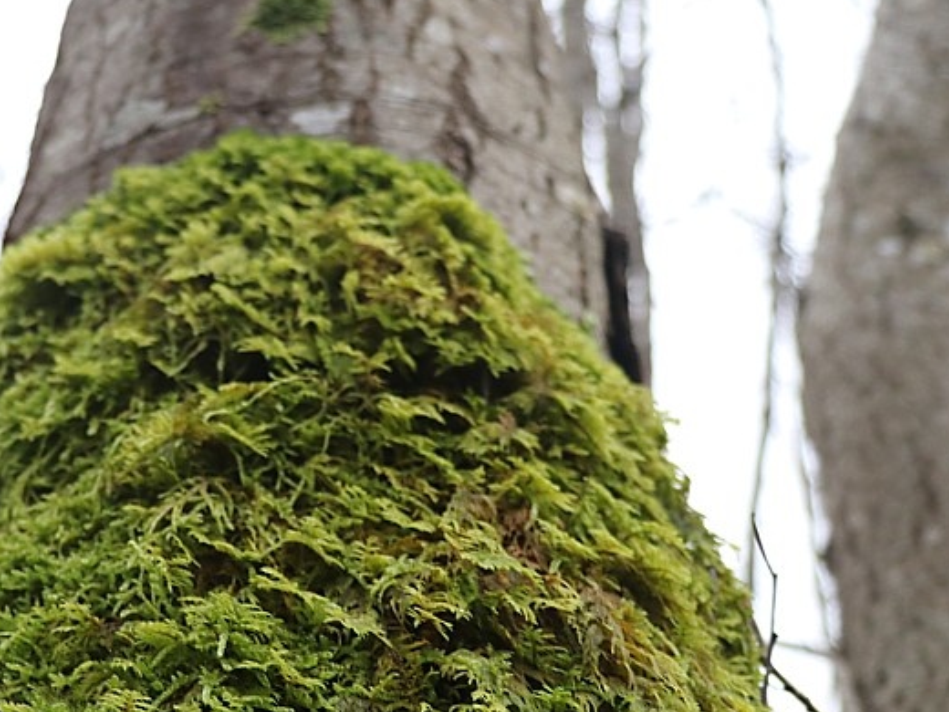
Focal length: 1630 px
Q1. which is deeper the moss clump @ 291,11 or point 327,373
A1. The moss clump @ 291,11.

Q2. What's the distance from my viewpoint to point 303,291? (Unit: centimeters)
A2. 70.0 centimeters.

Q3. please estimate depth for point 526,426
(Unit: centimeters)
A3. 67.5 centimeters.

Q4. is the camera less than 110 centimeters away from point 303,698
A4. Yes.

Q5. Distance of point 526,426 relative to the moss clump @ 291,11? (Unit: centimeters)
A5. 26.8 centimeters.

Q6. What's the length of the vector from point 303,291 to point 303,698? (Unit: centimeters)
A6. 19.9 centimeters.

